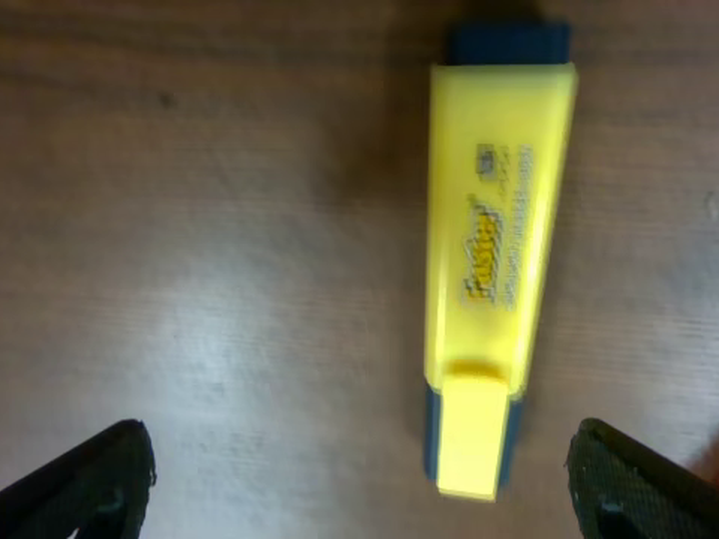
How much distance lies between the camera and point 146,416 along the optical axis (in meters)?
0.165

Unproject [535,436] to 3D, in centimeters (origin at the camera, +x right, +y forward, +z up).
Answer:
(5.0, 13.7, -4.8)

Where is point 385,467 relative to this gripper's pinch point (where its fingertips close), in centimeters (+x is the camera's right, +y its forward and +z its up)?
(0.8, 5.9, -2.9)

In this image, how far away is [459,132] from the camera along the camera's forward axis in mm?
91

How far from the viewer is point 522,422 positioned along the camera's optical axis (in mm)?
136

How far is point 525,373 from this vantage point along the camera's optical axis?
0.383 feet

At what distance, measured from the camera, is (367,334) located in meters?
0.133

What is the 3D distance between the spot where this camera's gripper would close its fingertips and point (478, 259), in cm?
4.4

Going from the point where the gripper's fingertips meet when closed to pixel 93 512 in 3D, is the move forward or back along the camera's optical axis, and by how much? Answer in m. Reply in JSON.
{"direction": "back", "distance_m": 0.018}

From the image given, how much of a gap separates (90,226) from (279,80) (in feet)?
0.229

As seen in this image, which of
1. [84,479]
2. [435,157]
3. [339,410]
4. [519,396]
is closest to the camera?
[84,479]

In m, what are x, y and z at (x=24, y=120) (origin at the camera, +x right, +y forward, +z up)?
(-0.085, 0.124, 0.038)

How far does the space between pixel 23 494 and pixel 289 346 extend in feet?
0.260

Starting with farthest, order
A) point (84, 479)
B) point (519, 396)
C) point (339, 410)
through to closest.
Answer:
point (339, 410), point (519, 396), point (84, 479)

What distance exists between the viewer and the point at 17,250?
0.144m

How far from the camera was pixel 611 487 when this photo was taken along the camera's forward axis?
7.9 cm

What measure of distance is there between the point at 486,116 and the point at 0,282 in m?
0.151

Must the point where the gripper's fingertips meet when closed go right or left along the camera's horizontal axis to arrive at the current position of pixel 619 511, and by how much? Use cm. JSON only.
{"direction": "right", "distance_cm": 4.2}

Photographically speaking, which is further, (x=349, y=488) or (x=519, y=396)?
(x=349, y=488)

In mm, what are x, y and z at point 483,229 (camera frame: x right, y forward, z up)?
(25, 99, 8)

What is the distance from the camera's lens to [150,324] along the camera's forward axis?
146 mm

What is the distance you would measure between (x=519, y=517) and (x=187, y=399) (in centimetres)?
11.3

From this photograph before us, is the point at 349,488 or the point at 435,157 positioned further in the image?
the point at 349,488

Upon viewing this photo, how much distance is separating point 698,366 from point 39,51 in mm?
176

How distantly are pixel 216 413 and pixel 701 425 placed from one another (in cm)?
14.0

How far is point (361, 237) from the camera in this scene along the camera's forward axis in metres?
0.120
